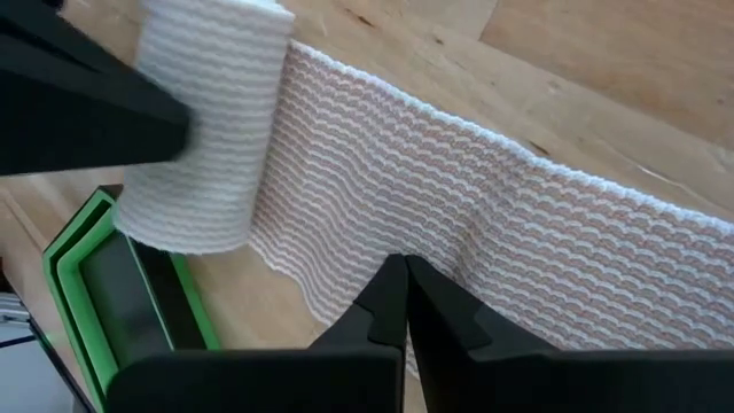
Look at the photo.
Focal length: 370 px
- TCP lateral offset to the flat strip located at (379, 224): Left: 9 millimetres.
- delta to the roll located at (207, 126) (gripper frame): Left: 54 millimetres / up: 42 millimetres / forward: 2 millimetres.
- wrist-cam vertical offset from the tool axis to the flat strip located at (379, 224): Up: 20 millimetres.
